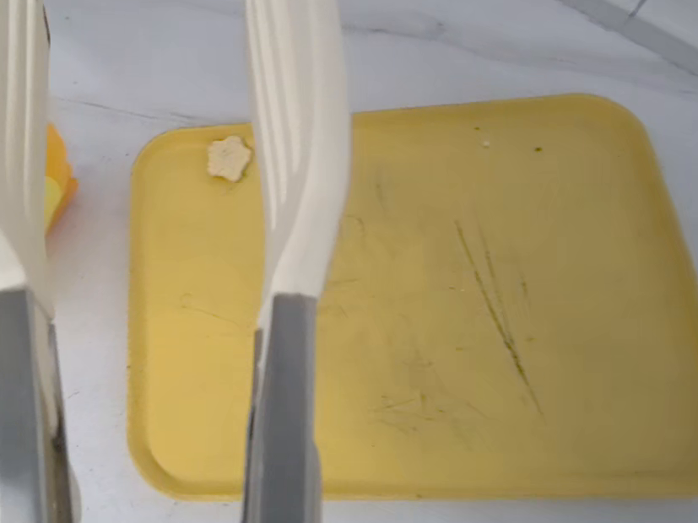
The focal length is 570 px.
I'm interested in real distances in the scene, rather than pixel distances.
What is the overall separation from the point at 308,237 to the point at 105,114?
0.350 meters

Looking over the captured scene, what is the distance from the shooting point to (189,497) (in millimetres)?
284

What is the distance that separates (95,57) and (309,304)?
0.392 meters

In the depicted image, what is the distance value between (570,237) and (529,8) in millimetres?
167

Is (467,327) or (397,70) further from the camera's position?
(397,70)

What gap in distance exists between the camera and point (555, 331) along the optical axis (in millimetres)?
368

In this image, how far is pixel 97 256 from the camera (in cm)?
33.3

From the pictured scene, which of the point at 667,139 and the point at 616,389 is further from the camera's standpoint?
the point at 667,139

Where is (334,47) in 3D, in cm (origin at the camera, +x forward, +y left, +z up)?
(9.2, 0.3, 3.0)

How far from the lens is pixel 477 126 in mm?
418

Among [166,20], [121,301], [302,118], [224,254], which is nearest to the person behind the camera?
[302,118]

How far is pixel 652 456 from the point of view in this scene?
348mm

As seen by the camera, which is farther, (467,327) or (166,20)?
(166,20)

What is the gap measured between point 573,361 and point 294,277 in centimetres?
30.9

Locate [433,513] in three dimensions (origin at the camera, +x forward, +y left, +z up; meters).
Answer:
(0.314, -0.039, -0.122)

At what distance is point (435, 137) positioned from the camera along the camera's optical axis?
1.346ft

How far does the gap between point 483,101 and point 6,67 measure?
375 millimetres

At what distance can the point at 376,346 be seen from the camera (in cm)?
34.4

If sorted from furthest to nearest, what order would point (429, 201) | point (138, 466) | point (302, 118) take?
point (429, 201)
point (138, 466)
point (302, 118)

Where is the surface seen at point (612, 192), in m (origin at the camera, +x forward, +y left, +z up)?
(0.412, -0.144, 0.035)

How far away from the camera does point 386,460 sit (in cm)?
31.8

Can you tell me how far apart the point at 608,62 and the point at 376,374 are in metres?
0.259

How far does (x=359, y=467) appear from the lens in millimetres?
313
